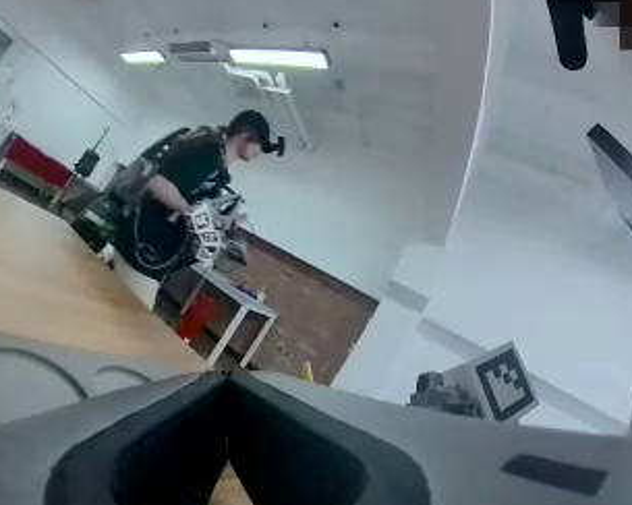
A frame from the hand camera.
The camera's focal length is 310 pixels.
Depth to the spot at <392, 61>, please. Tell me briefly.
About 2.48 m from the camera.

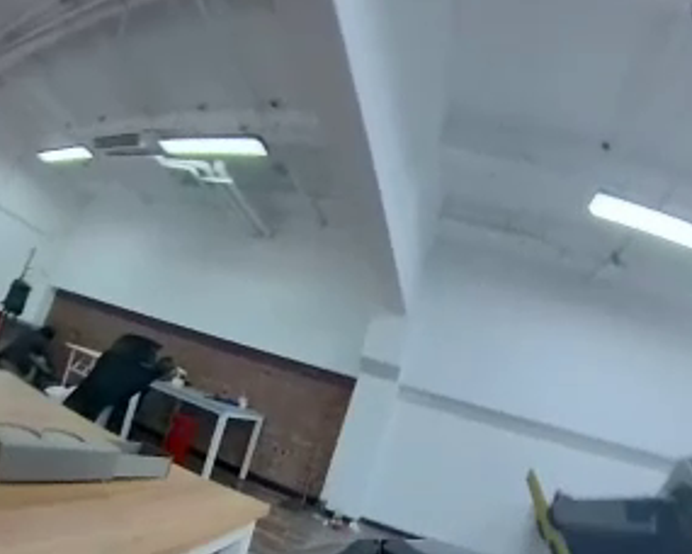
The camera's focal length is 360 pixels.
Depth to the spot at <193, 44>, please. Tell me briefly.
About 2.62 m from the camera.

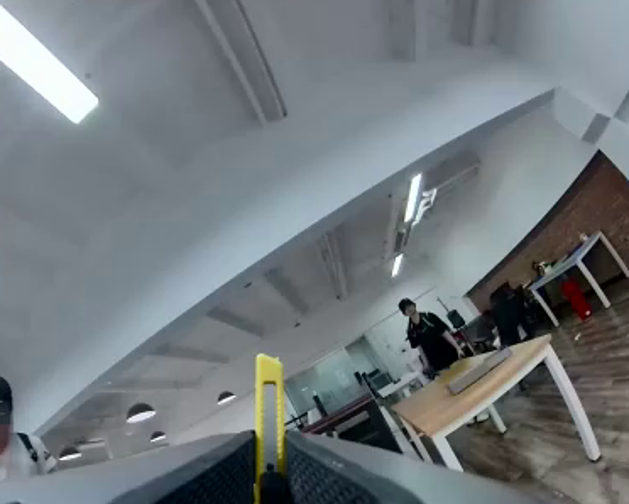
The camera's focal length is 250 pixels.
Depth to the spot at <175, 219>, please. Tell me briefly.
About 1.92 m from the camera.

